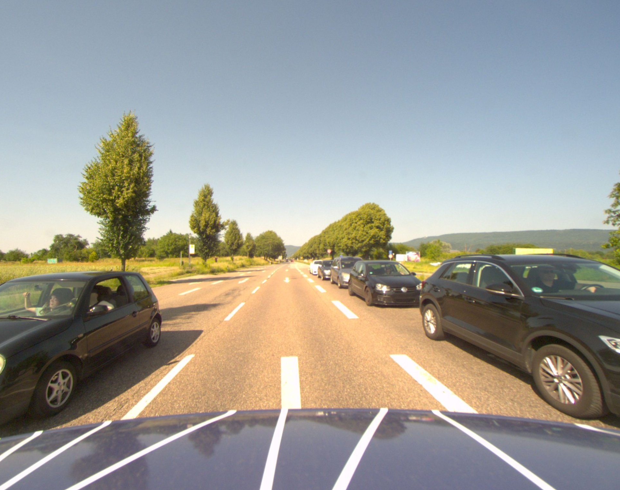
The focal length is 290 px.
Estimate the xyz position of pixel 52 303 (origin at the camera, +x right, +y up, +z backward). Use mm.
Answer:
(-3842, -873, -4046)

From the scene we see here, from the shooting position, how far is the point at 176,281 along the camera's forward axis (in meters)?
23.1

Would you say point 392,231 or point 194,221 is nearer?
point 194,221

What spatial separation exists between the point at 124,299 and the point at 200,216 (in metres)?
35.3

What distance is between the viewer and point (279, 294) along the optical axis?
44.6 ft

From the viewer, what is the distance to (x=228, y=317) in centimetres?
833

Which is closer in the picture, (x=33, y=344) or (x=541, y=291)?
(x=33, y=344)

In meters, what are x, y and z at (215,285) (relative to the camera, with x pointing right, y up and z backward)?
(-6.22, -2.63, -18.72)

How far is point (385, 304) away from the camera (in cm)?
875

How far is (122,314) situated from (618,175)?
3622cm

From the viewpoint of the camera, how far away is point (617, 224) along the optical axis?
27.7 metres

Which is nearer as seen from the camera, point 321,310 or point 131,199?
point 321,310

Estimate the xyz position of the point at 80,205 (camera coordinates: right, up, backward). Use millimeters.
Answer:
(-14208, 2448, -17220)

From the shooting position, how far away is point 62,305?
4122 millimetres

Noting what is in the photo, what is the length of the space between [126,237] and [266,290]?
1026cm

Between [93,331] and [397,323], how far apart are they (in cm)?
644

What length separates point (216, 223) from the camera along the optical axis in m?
37.5

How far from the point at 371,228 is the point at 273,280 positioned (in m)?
60.8

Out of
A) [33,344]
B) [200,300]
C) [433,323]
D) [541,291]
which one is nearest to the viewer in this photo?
[33,344]

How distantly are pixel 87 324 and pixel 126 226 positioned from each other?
54.7 ft

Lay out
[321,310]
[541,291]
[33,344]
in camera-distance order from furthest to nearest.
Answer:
1. [321,310]
2. [541,291]
3. [33,344]

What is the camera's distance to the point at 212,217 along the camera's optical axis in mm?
36175

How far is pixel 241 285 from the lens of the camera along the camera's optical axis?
18700 mm
